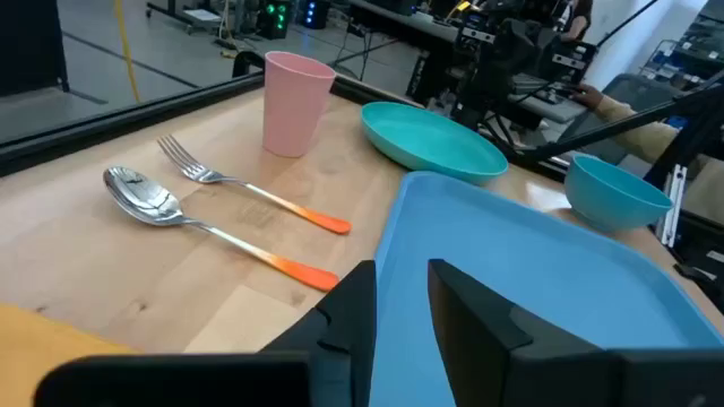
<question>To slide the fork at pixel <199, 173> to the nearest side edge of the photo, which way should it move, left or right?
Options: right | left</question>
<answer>left</answer>
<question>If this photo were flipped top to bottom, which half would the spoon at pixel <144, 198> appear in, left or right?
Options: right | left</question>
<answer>left</answer>
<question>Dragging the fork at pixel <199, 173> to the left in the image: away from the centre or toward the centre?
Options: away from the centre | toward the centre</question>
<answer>away from the centre</answer>
